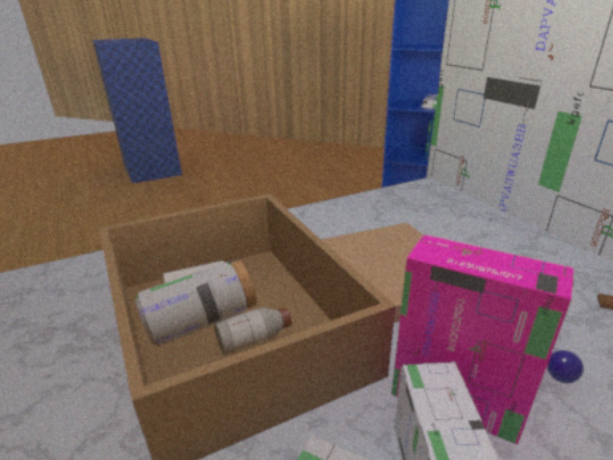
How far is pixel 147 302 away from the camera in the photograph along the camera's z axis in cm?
53.5

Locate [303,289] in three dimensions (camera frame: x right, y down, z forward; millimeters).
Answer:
(-7, 106, 739)

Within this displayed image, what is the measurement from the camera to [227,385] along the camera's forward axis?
433 mm

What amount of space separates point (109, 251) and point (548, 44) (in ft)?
2.880

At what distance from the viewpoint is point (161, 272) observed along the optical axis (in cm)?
77.5

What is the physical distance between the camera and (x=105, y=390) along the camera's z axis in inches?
21.75

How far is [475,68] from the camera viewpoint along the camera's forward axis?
1005 mm

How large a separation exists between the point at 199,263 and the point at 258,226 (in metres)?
0.130

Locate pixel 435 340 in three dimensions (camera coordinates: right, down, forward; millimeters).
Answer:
(142, 123, 460)

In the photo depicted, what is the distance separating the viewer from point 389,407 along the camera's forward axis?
1.684 ft

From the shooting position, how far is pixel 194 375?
413 millimetres

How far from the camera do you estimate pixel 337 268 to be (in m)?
0.598

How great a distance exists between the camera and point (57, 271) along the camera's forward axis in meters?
0.819

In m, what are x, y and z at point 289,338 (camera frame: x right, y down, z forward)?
(-0.019, 0.120, 0.457)
